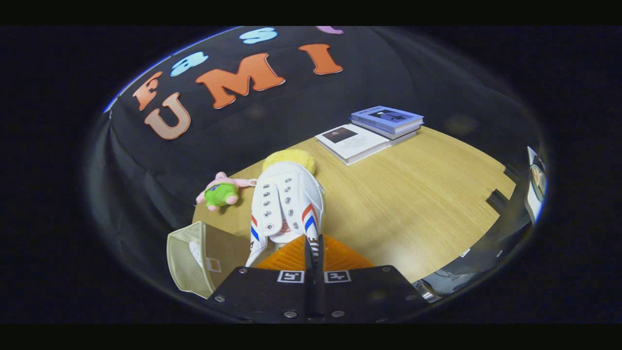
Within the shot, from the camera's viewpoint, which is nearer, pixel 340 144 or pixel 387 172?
pixel 387 172

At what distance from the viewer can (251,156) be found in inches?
30.87

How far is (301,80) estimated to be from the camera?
59.8cm

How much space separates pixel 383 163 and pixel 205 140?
31.74 inches

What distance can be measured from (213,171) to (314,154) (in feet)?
1.959

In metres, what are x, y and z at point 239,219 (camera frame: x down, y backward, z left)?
(0.140, -0.452, 0.240)

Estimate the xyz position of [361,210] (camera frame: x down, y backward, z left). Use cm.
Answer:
(7.7, -35.0, -10.5)

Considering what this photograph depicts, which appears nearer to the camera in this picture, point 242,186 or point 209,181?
point 242,186

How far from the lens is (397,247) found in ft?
0.821

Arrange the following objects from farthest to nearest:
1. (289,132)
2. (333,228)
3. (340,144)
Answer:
1. (289,132)
2. (340,144)
3. (333,228)

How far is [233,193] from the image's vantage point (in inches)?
19.71

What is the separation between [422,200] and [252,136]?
29.71 inches

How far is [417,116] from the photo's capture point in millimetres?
467

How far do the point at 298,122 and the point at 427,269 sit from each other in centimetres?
80.9

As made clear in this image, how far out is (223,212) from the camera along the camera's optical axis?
51.0cm

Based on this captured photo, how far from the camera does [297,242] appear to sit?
0.404 feet

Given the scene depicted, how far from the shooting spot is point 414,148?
46.5cm

